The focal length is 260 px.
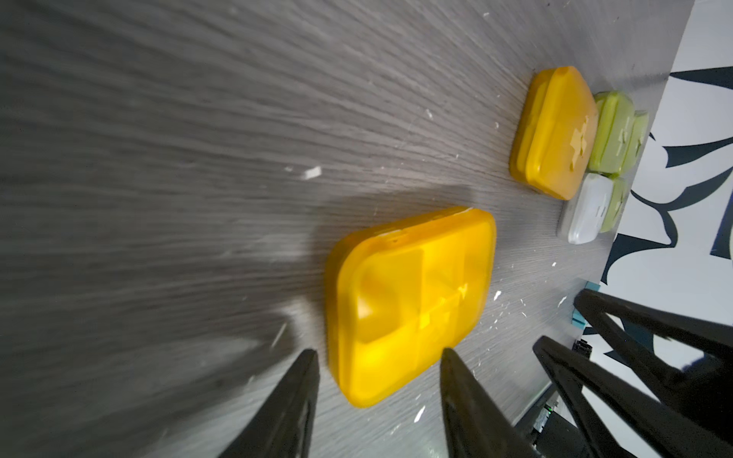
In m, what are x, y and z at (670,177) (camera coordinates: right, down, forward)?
(0.614, -0.083, 0.525)

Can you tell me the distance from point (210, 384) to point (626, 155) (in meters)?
0.432

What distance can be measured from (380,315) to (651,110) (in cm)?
69.0

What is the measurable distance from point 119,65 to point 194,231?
0.122 feet

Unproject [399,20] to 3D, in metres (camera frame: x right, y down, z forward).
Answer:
(0.010, -0.068, 0.093)

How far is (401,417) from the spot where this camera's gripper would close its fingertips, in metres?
0.095

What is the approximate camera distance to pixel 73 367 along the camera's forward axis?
61 mm

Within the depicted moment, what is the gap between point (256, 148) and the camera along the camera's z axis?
74mm

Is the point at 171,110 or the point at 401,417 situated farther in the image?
the point at 401,417

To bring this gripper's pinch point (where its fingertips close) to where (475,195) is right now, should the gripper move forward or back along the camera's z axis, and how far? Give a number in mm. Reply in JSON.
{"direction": "forward", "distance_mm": 60}

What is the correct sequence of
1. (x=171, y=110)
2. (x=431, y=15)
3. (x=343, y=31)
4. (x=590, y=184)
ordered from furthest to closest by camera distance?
(x=590, y=184) > (x=431, y=15) > (x=343, y=31) > (x=171, y=110)

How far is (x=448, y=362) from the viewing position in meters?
0.085

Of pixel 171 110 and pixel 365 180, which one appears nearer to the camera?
pixel 171 110

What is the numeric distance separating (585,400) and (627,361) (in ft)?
0.194

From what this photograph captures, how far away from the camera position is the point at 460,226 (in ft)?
0.352

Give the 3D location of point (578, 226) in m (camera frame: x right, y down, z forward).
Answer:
(0.207, 0.005, 0.258)

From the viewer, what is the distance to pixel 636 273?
22.17 inches

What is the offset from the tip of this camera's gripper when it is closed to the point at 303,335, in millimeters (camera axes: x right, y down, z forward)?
(-27, -8, 5)

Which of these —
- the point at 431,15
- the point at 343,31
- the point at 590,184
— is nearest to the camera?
the point at 343,31

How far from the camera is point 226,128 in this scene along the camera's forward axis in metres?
0.069

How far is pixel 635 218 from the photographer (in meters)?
0.563

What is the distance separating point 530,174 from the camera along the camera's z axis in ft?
0.535

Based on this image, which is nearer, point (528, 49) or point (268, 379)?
point (268, 379)

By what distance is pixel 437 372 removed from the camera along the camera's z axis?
179 millimetres

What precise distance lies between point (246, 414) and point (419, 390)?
113 mm

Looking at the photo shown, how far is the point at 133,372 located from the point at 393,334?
2.96 inches

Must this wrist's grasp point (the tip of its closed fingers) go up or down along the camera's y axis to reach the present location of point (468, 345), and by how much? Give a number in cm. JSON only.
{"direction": "down", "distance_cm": 4.2}
